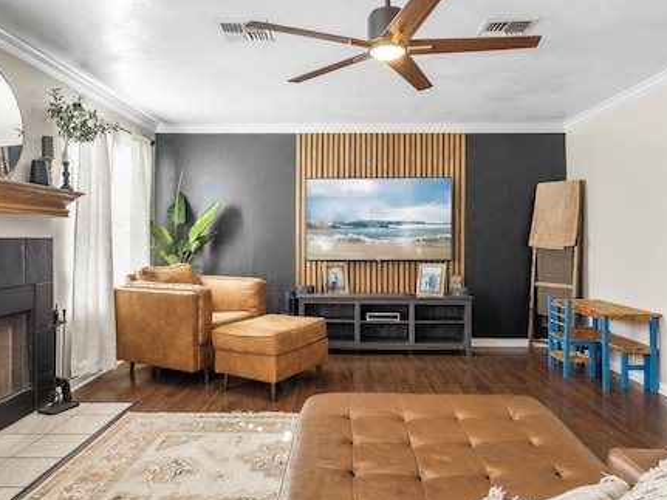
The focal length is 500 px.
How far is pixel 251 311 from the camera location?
4.75m

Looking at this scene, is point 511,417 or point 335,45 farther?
point 335,45

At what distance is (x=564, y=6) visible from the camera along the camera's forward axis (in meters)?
2.76

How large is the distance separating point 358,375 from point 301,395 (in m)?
0.80

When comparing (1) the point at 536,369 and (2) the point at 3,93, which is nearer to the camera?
(2) the point at 3,93

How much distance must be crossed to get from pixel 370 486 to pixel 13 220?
2.82 meters

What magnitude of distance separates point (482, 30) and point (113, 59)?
8.23ft

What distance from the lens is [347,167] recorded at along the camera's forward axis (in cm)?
563

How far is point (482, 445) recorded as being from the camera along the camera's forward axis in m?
1.84

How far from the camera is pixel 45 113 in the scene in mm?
3495

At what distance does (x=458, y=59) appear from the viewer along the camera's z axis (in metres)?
3.54

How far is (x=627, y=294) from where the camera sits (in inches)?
177

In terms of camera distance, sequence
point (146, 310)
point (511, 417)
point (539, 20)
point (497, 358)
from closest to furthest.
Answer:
point (511, 417) < point (539, 20) < point (146, 310) < point (497, 358)

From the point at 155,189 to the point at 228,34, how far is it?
296 centimetres

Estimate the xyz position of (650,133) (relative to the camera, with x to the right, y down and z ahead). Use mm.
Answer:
(2549, -937, 4136)

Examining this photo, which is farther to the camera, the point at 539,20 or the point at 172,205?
the point at 172,205

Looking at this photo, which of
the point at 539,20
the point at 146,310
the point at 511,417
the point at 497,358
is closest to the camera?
the point at 511,417

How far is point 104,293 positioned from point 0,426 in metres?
1.27

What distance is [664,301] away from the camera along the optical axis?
399cm

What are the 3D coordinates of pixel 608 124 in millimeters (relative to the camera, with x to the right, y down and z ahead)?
(2554, -1167, 4758)

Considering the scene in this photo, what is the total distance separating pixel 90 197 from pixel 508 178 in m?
4.25

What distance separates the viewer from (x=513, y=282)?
566 cm

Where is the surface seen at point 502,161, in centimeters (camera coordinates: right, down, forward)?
(186, -98, 564)
